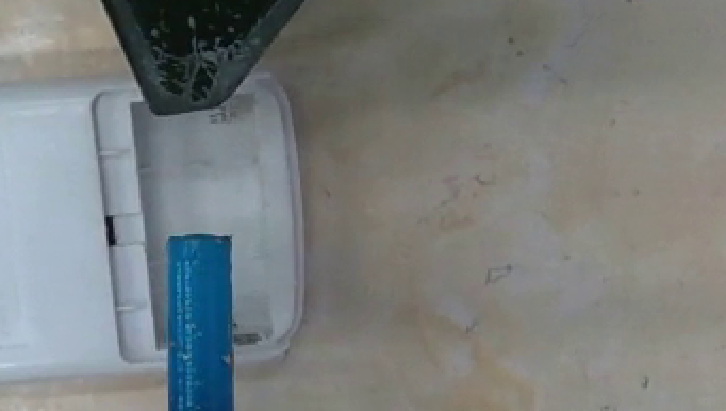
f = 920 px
As seen in the photo, which lies farther from the camera: pixel x=99, y=403 or pixel x=62, y=150?

Pixel x=99, y=403

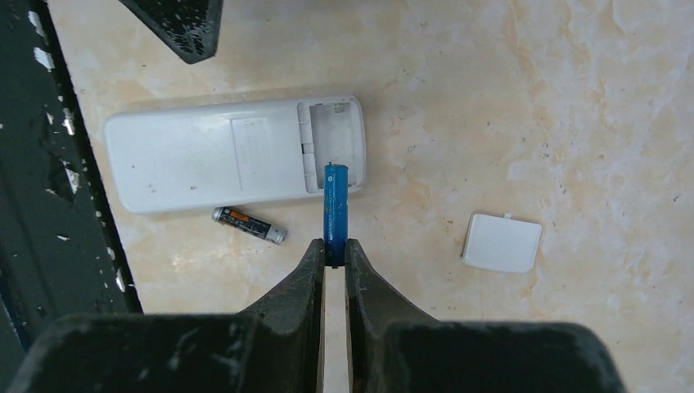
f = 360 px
As seen in the photo, which lies farther from the camera: pixel x=632, y=123 or pixel x=22, y=173?

Pixel x=632, y=123

